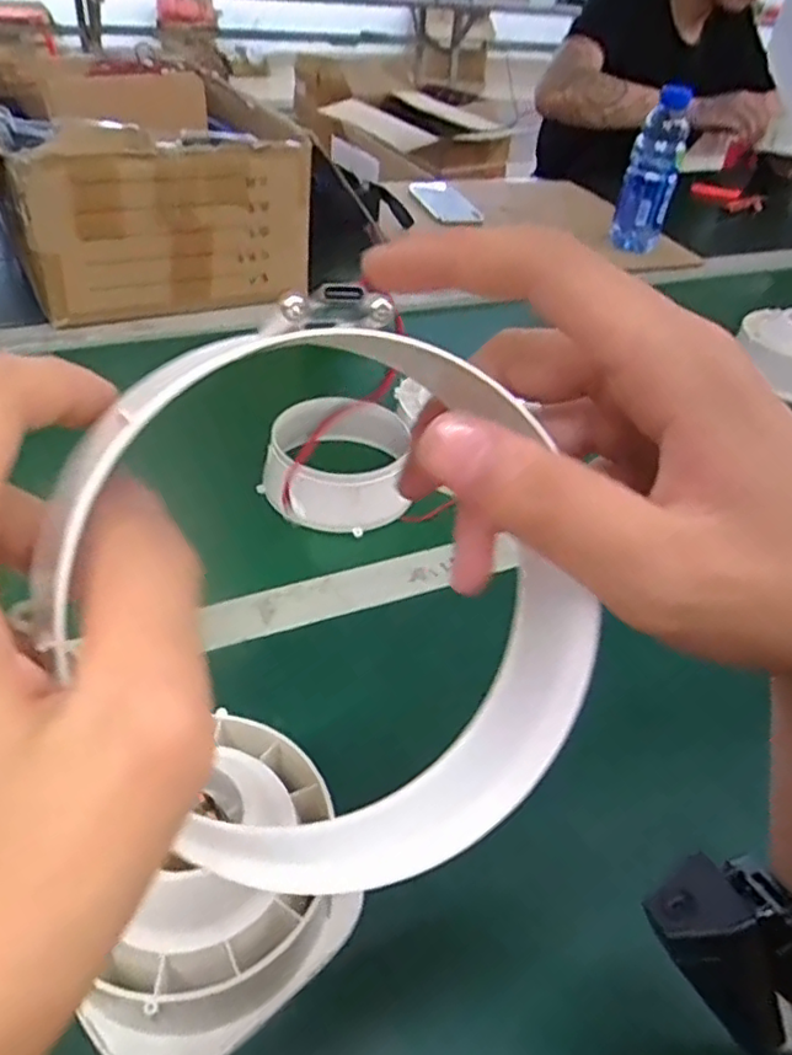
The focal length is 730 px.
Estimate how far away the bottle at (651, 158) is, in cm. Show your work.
Endpoints: (678, 85), (628, 252)
Actual size ≈ 25.0 cm
Apparent size = √((678 - 628)² + (252 - 85)²) = 174 px
Depth = focal length · actual size / apparent size = 730 · 25.0 / 174 = 104.9 cm
